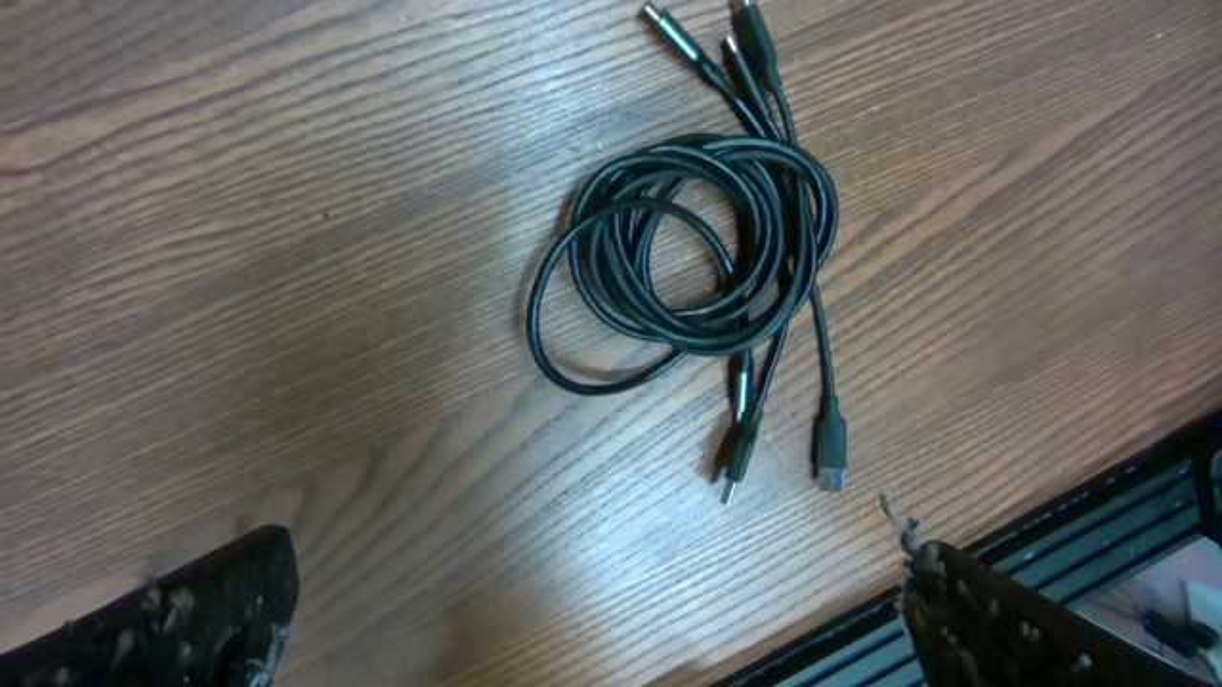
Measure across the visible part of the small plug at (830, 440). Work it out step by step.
Physical size ≈ 4.7 cm
Edge pixels: (830, 397), (830, 489)
Apparent size = 489 - 397 = 92 px
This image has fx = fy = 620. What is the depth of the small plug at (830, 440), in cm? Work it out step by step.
Distance = focal length · physical size / apparent size = 620 · 4.7 / 92 = 31.7 cm
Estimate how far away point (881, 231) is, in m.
0.298
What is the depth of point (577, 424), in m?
0.288
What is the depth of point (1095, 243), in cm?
32.6
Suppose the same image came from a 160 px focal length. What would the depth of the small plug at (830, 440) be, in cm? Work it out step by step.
Distance = focal length · physical size / apparent size = 160 · 4.7 / 92 = 8.2 cm
